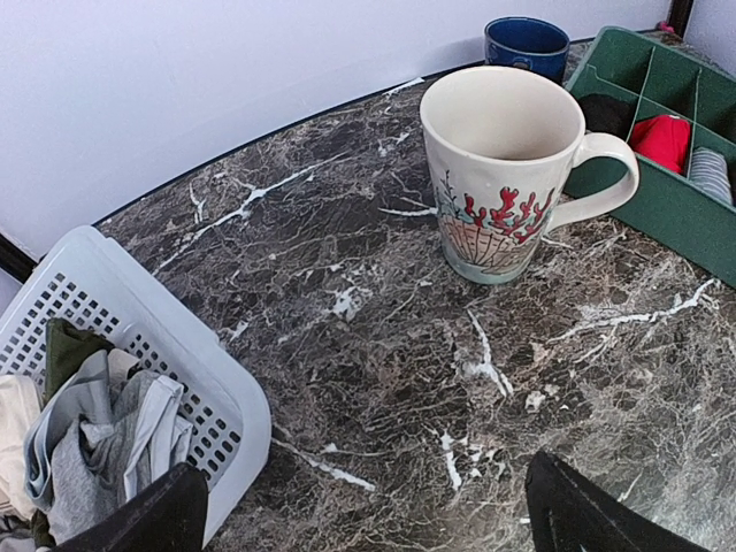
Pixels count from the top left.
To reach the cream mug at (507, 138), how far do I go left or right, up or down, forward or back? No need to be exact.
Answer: right by 10 cm, up by 7 cm and forward by 20 cm
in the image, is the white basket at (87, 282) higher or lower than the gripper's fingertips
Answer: higher
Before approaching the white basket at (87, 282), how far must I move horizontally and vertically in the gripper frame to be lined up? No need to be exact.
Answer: left by 24 cm and down by 3 cm
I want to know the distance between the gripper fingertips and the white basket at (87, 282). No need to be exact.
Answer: 31 cm
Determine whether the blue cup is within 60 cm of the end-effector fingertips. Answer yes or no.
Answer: yes
